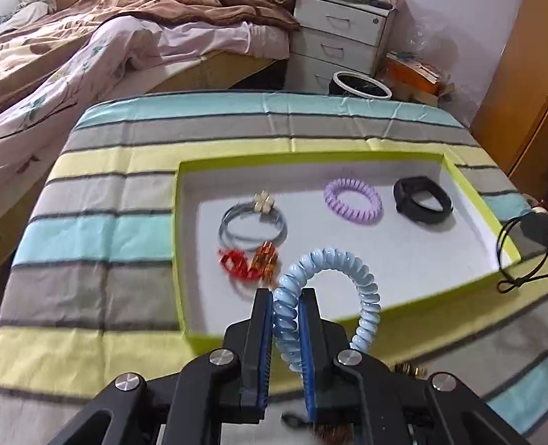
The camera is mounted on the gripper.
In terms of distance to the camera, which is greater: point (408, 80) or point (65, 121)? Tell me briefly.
Point (408, 80) lies farther out.
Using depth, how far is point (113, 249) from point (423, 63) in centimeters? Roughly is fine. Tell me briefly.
169 cm or so.
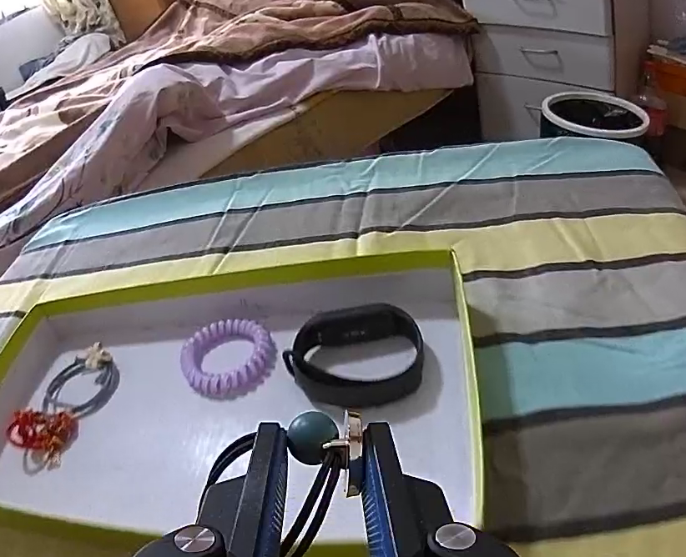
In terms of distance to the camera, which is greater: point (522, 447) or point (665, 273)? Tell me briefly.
Point (665, 273) lies farther out.
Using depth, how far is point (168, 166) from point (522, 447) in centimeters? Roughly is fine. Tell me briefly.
80 cm or so.
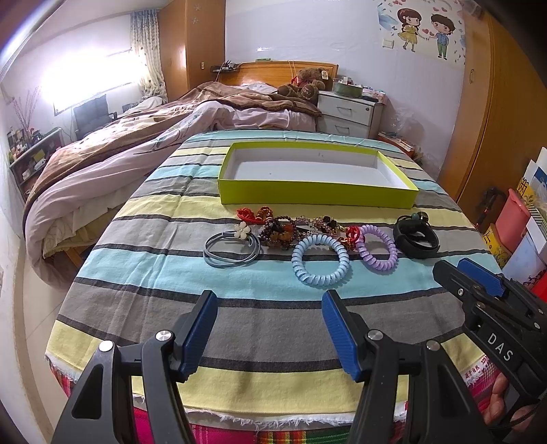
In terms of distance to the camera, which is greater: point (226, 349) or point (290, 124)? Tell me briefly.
Point (290, 124) lies farther out.
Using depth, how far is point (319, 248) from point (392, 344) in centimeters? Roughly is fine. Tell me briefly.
14 cm or so.
